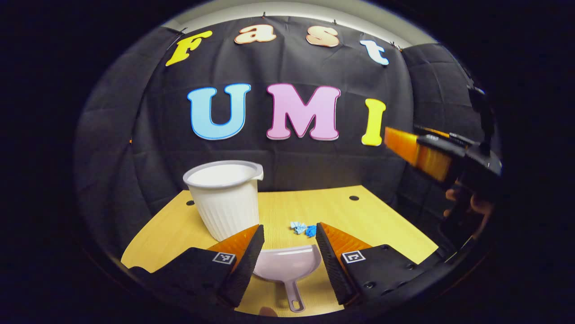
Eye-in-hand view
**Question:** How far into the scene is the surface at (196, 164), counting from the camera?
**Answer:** About 62.5 cm.

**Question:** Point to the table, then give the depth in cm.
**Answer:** (378, 216), 47.8 cm

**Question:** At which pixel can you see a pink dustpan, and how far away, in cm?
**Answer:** (285, 265), 28.6 cm

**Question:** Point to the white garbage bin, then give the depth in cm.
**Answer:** (224, 198), 30.8 cm

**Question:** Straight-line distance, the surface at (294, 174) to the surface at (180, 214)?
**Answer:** About 58.5 cm.

